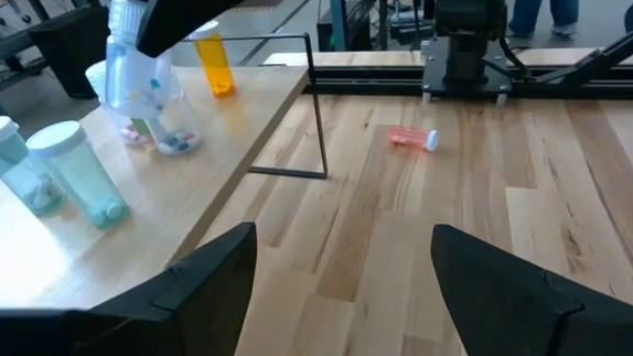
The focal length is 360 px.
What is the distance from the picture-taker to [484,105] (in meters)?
0.527

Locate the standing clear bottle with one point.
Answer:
[171, 131]

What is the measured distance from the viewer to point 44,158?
0.613 ft

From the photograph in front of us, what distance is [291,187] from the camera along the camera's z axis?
447 millimetres

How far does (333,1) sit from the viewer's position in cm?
152.2

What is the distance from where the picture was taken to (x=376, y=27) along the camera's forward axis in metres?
2.532

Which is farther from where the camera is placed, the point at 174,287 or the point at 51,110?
the point at 51,110

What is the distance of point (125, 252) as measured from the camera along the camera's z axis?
200mm

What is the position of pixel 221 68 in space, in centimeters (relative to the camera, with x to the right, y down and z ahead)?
(-8.7, -10.0, 32.6)

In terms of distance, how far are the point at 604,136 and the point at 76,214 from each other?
557mm

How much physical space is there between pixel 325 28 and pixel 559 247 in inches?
75.38

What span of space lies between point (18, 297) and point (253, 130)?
6.88 inches

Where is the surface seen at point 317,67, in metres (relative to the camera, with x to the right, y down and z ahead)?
(0.001, -0.206, 0.669)

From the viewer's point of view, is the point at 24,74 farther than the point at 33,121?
Yes

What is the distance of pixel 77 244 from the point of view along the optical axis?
0.692ft

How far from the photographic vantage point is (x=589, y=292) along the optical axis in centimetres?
6.5

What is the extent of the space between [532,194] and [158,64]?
378mm

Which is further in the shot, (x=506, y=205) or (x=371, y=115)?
(x=371, y=115)
